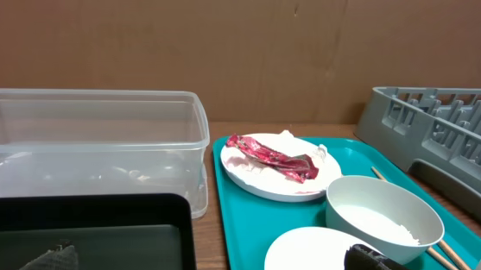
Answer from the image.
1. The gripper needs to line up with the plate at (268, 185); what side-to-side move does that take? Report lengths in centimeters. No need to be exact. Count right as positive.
8
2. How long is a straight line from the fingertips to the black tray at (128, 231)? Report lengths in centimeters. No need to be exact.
25
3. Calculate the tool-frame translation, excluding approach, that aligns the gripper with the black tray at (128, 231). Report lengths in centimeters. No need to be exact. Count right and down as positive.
(-10, 15)
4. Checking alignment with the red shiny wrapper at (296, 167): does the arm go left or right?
right
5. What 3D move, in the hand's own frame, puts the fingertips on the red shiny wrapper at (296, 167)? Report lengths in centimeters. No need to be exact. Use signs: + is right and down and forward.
(12, 12, 29)
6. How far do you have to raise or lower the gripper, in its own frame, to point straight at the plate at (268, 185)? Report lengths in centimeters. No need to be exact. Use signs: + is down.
14
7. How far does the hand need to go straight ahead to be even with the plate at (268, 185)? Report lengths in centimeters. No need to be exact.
27
